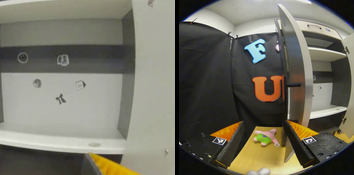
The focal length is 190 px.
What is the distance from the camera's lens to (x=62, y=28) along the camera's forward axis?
44.7 cm

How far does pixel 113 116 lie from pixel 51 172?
22.9 centimetres

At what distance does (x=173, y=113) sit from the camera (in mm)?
162

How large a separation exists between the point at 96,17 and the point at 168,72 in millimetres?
290

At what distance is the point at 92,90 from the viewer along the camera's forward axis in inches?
18.76

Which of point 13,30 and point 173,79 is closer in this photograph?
point 173,79

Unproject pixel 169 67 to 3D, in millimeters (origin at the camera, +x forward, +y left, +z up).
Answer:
(172, -84, 21)

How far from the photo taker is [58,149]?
1.114 ft

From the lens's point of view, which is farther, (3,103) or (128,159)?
(3,103)

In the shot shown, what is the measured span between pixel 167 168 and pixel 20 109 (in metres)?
0.440

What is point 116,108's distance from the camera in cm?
48.3

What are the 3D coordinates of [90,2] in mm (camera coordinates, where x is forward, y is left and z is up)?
(297, -15, 167)

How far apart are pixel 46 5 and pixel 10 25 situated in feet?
0.641

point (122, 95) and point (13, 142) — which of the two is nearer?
point (13, 142)

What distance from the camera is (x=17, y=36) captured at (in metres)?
0.454

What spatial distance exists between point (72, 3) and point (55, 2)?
31mm

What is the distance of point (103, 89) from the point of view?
475mm

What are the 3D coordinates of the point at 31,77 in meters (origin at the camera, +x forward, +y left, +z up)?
(0.476, 0.148, 0.031)

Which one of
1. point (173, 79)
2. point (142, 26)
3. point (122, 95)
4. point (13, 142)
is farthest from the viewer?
point (122, 95)

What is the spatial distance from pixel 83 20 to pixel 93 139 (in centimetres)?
32.1

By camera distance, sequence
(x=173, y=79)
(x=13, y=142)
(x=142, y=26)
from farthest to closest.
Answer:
(x=13, y=142) > (x=142, y=26) > (x=173, y=79)

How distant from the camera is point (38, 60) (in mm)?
466

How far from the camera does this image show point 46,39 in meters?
0.453
